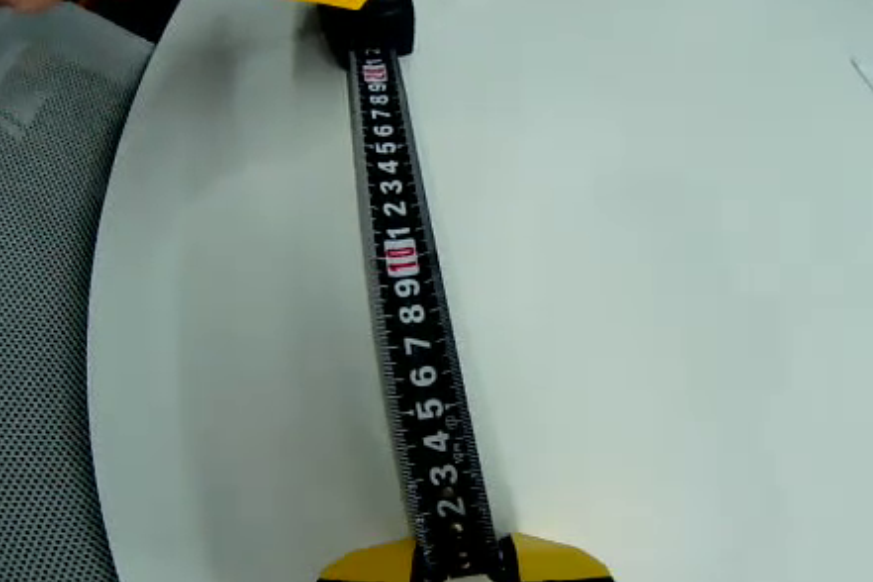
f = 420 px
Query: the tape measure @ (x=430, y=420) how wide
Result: 2.3 cm
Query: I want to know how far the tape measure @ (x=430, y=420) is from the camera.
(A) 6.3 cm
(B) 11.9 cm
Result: B
